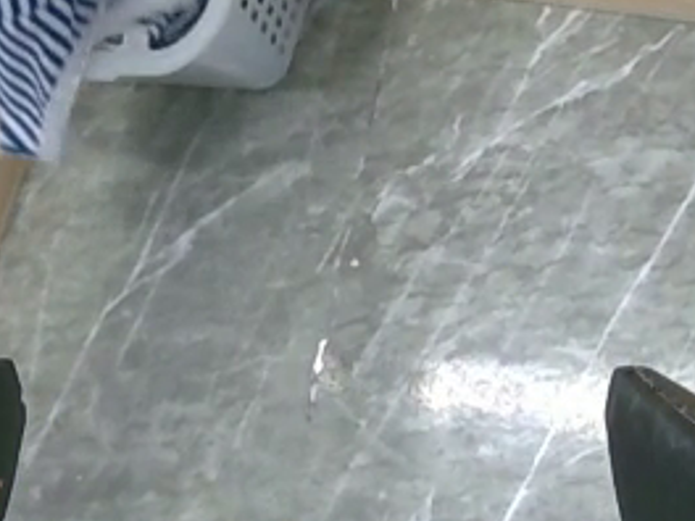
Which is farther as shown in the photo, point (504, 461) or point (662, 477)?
point (504, 461)

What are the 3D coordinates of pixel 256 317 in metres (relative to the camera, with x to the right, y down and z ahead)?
(-0.050, 0.031, 0.565)

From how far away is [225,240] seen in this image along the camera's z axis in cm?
59.3

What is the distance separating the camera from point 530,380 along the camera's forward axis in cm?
47.0

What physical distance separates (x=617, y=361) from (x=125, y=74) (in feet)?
0.922

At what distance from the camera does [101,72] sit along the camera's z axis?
1.756ft

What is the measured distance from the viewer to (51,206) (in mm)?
684

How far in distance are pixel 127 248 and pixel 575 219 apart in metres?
0.284

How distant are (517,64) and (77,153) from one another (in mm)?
311

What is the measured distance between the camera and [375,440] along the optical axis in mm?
503

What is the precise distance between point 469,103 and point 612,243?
0.369 feet

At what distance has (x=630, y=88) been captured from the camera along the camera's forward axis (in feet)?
1.600

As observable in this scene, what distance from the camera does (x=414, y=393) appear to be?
0.499 metres

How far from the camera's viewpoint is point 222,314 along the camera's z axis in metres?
0.578

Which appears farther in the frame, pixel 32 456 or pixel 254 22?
pixel 32 456

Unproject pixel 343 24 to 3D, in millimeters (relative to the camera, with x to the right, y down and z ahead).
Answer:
(-2, -136, 595)

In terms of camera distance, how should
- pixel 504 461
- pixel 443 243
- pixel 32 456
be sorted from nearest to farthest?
pixel 504 461 < pixel 443 243 < pixel 32 456

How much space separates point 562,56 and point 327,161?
0.139 m

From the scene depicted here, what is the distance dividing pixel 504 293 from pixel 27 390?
1.047 ft

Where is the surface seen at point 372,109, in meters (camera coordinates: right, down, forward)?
(0.013, -0.083, 0.565)

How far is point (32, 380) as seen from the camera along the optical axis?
0.643m

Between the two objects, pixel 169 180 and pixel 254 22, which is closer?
pixel 254 22

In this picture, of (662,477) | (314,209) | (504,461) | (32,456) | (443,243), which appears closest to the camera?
(662,477)
